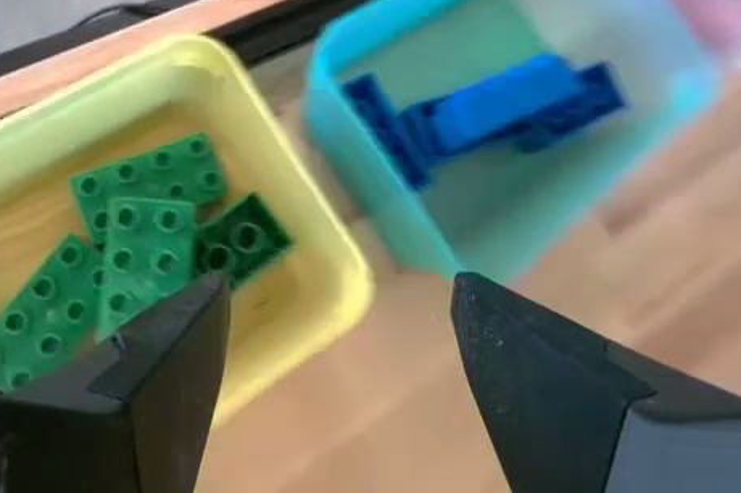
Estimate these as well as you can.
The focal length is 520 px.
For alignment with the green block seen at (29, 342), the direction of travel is left.
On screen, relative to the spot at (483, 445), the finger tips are higher.
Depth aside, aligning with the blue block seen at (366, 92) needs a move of 2.1 cm right and 2.1 cm up.
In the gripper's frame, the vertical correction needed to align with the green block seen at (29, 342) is 6.2 cm down.
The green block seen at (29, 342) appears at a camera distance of 20.2 cm.
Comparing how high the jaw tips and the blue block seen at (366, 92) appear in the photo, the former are lower.
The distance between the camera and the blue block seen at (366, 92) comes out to 26.0 cm.
